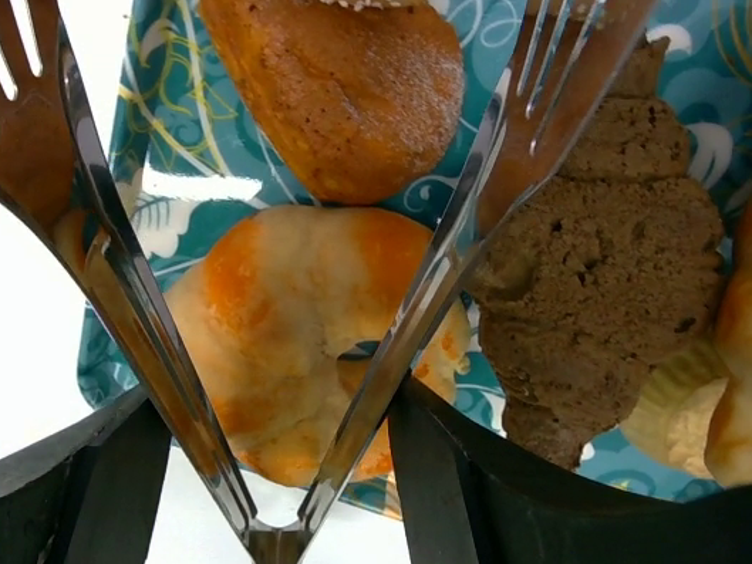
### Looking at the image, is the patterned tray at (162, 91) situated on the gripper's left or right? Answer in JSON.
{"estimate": "left"}

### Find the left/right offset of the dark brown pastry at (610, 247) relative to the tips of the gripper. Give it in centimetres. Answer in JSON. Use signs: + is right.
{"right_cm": 8.3}

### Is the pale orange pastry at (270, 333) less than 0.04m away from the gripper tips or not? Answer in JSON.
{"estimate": true}

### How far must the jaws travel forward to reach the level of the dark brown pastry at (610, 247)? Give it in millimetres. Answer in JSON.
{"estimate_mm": 20}

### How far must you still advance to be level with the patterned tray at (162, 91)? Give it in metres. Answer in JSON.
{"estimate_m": 0.086}

